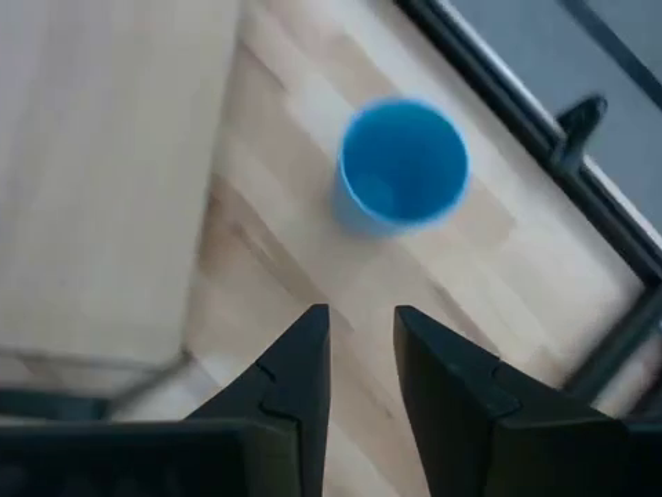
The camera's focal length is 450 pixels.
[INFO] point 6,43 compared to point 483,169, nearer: Point 6,43
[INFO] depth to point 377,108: 26.6 centimetres
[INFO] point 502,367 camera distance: 7.5 centimetres
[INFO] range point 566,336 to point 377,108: 24.8 centimetres
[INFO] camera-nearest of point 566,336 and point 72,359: Point 72,359
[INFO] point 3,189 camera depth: 27.8 centimetres
